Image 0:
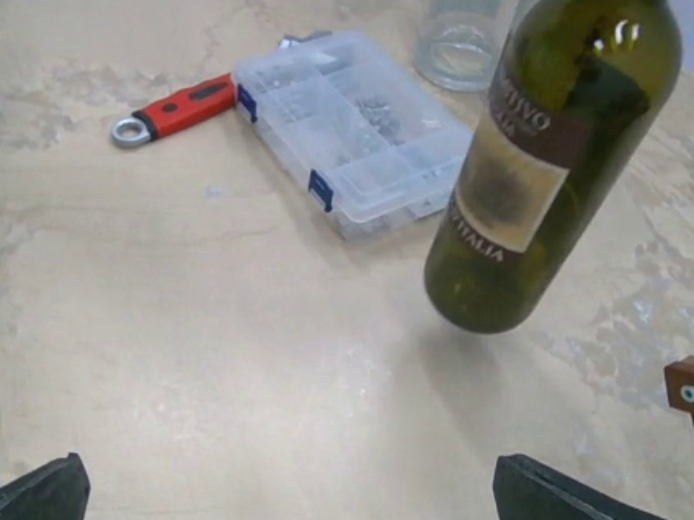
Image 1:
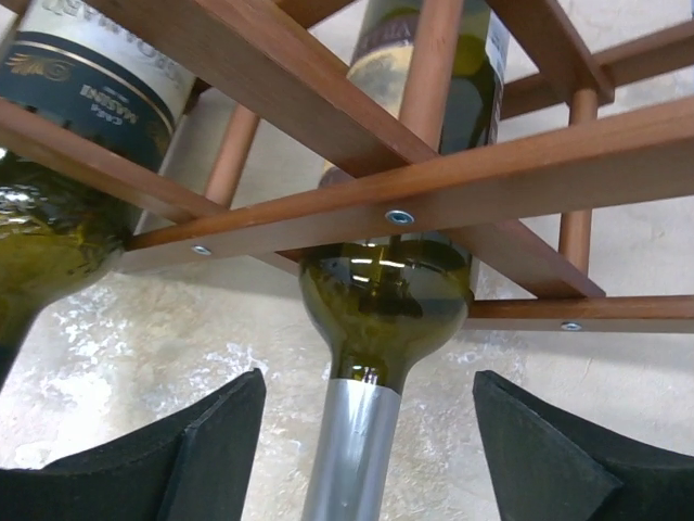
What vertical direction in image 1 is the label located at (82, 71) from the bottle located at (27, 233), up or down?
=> up
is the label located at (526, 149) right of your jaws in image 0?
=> yep
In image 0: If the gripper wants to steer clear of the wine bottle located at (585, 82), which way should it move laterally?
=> left
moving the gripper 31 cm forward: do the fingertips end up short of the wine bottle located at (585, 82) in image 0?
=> nope
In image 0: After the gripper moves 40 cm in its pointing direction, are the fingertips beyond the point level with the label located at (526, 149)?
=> yep
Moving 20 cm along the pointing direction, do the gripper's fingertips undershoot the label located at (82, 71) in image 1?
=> nope
